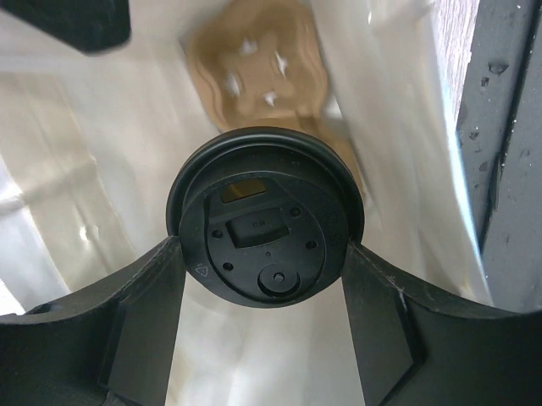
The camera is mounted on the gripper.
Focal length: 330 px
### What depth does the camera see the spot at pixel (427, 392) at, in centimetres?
about 7.3 centimetres

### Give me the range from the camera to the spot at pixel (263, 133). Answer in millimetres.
about 131 millimetres

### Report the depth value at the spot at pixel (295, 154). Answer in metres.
about 0.133 metres

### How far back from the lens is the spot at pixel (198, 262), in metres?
about 0.143 metres

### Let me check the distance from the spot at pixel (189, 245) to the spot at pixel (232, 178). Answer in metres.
about 0.038 metres

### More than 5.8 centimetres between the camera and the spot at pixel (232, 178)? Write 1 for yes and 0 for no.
1

